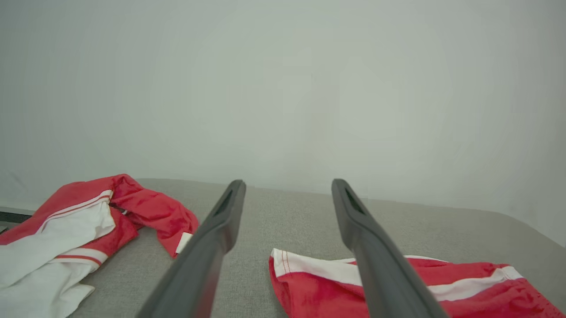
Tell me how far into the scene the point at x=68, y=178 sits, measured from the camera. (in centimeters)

62.5 centimeters

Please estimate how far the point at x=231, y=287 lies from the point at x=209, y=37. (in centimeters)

52.6 centimeters

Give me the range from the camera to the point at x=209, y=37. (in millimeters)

517 millimeters

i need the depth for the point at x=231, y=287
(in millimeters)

239 millimeters

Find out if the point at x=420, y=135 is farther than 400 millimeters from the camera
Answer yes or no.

Yes

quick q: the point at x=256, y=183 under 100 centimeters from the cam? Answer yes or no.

Yes

